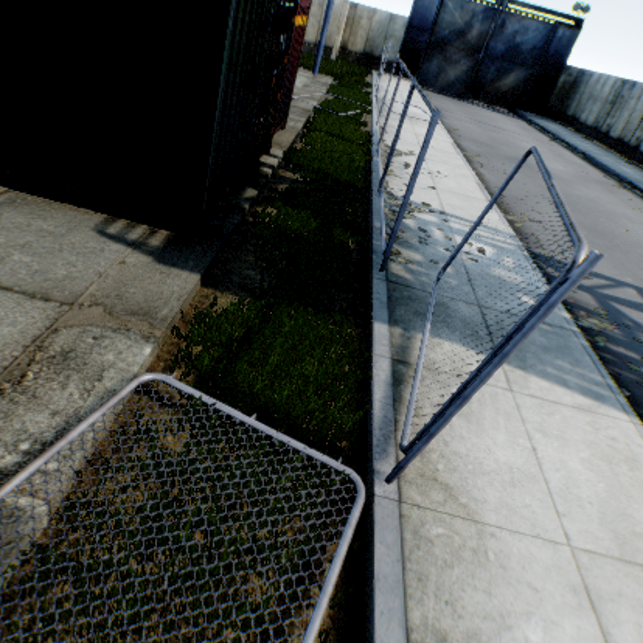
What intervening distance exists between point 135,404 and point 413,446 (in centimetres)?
213

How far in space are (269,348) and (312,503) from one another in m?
1.82

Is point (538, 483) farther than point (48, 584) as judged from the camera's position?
Yes

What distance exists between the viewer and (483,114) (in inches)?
1175

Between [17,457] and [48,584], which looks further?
[17,457]

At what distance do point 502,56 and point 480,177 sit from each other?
25.3 m

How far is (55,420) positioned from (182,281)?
2.34 m

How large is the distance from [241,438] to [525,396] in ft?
10.2

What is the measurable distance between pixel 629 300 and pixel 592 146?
2190 centimetres

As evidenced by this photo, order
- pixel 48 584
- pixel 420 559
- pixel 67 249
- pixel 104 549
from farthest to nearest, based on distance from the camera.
pixel 67 249
pixel 420 559
pixel 104 549
pixel 48 584

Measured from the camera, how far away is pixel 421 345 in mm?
5337

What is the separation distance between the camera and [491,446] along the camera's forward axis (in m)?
4.57

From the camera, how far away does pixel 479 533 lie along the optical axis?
3.73 meters

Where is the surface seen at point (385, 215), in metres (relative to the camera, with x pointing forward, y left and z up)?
(8.92, -1.14, 1.91)

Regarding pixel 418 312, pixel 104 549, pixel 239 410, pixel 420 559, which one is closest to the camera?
pixel 104 549

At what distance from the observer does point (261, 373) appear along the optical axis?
175 inches

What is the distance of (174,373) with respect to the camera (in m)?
4.17

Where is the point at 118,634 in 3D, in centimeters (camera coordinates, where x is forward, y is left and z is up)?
(273, 112, -172)

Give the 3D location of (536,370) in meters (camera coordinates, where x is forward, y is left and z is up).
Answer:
(5.90, -2.49, -0.56)

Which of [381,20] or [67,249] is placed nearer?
[67,249]

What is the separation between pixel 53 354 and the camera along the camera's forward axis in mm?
4086

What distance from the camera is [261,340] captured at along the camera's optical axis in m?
4.93

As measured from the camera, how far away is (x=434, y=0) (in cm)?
3296
